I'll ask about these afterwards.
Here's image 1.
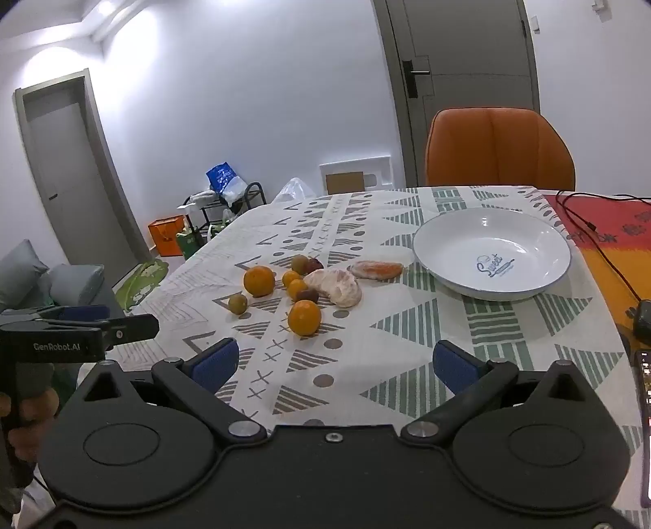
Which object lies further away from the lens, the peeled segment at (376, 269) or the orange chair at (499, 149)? the orange chair
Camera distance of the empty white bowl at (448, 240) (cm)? roughly 39.9 centimetres
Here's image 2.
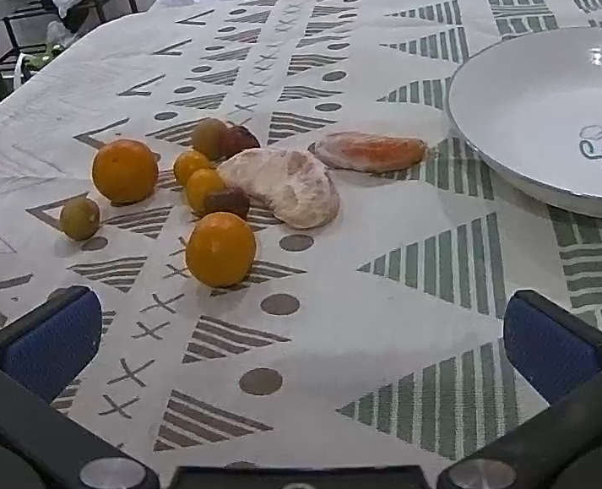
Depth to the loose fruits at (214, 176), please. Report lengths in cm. roughly 37.6 centimetres
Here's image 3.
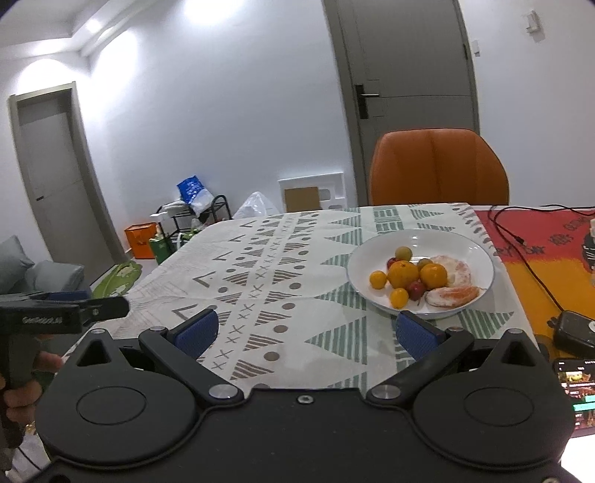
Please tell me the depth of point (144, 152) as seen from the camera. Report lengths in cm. roughly 208.6 centimetres
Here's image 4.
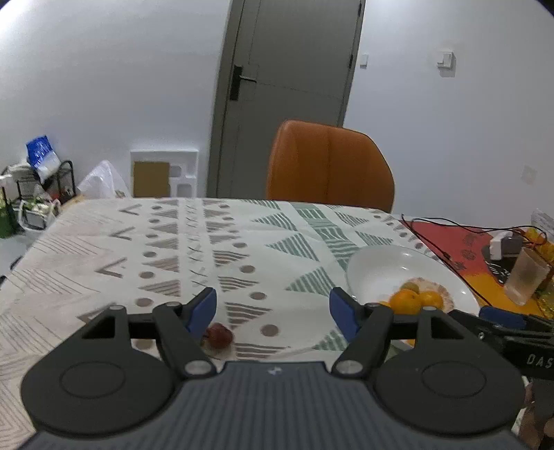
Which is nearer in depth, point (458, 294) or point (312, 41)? point (458, 294)
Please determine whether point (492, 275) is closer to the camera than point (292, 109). yep
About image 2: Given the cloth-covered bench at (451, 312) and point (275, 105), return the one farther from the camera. point (275, 105)
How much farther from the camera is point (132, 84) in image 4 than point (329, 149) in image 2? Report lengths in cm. 83.6 centimetres
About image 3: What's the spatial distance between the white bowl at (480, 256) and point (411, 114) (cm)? roughly 151.4 centimetres
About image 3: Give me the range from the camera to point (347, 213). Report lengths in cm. roughly 64.7 centimetres
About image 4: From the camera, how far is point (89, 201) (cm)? roughly 41.0 centimetres
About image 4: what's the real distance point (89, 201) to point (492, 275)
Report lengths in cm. roughly 86.9 centimetres
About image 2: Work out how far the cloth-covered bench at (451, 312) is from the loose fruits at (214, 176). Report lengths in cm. roughly 16.7 centimetres
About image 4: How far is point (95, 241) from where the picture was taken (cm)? roughly 31.1 centimetres
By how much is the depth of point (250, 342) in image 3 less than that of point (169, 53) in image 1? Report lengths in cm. 127.8 centimetres
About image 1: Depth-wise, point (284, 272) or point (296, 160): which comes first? point (284, 272)
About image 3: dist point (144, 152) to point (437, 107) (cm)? roughly 236.5 centimetres
